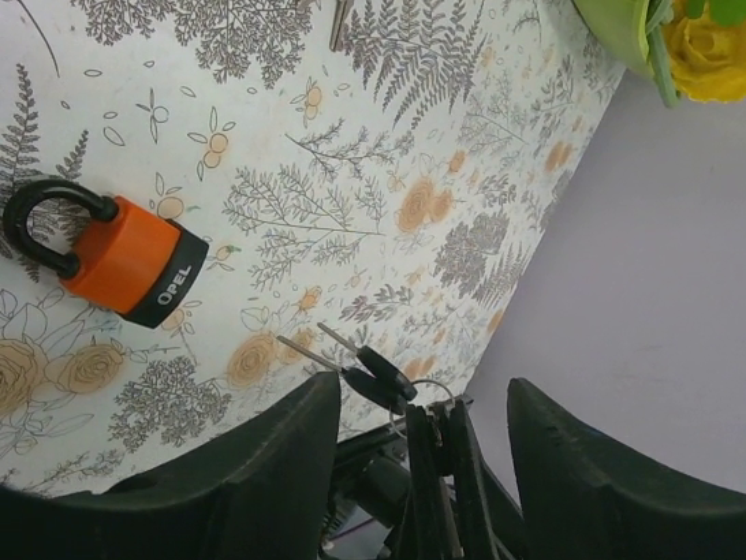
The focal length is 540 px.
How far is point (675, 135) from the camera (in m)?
0.701
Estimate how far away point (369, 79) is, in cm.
30.4
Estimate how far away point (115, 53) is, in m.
0.188
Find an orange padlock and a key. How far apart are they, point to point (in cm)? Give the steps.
Orange padlock: at (134, 262), depth ≈ 21.1 cm
Key: at (338, 33), depth ≈ 26.6 cm
Offset across the image ≈ 14.1 cm
Depth offset = 26.6 - 21.1 = 5.5 cm
Total distance = √(offset across the image² + depth offset²) = √(14.1² + 5.5²) = 15.1 cm
